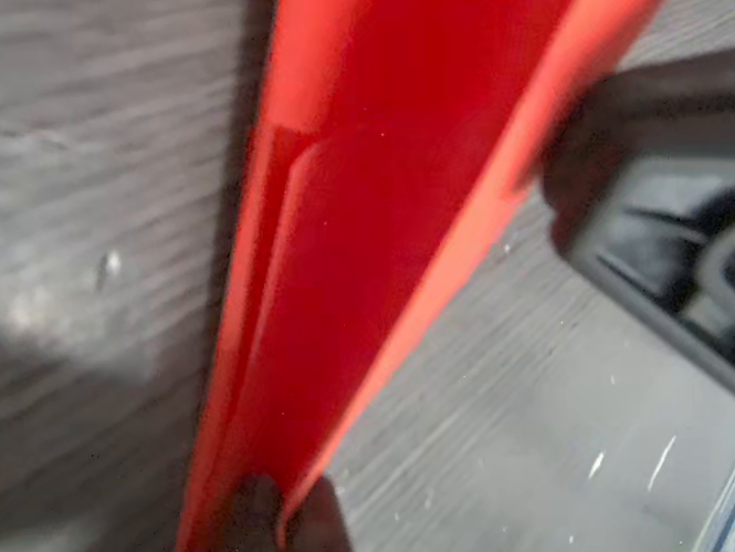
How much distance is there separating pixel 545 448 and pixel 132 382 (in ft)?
0.50

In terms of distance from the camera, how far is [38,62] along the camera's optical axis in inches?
2.20

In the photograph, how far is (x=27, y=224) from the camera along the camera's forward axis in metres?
0.06

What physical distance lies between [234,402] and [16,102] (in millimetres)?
46

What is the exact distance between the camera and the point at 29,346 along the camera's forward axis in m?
0.07

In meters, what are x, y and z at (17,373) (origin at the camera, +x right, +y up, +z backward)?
(-0.032, -0.008, -0.067)

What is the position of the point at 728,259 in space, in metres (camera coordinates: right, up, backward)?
(0.035, 0.002, -0.078)

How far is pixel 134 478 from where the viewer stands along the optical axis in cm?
8.5

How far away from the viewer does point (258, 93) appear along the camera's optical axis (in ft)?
0.26

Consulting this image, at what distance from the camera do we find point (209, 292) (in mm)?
84

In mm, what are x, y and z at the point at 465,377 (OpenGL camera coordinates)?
(18, -17, -154)

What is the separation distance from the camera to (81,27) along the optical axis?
5.8 cm

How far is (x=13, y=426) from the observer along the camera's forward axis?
0.07 metres

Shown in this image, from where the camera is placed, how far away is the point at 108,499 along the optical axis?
0.08 meters
